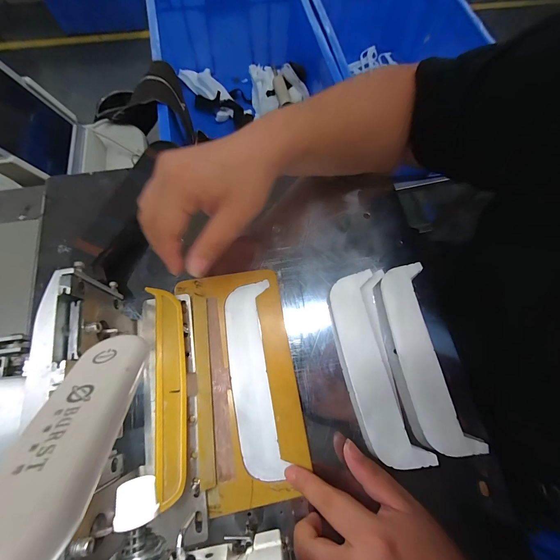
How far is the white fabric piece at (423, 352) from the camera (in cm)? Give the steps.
Edge pixels: (391, 269), (461, 457)
True size ≈ 21.2 cm
Size in the image = √((461 − 391)² + (457 − 269)²) = 201 px
Focal length ≈ 280 px
Distance = focal length × true size / size in the image = 280 × 21.2 / 201 = 29.5 cm
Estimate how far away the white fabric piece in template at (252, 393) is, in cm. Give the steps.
Edge pixels: (245, 285), (266, 482)
True size ≈ 20.7 cm
Size in the image = √((266 − 245)² + (482 − 285)²) = 198 px
Distance = focal length × true size / size in the image = 280 × 20.7 / 198 = 29.3 cm
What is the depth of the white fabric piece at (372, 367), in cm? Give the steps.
Edge pixels: (350, 275), (407, 470)
True size ≈ 21.2 cm
Size in the image = √((407 − 350)² + (470 − 275)²) = 203 px
Distance = focal length × true size / size in the image = 280 × 21.2 / 203 = 29.2 cm
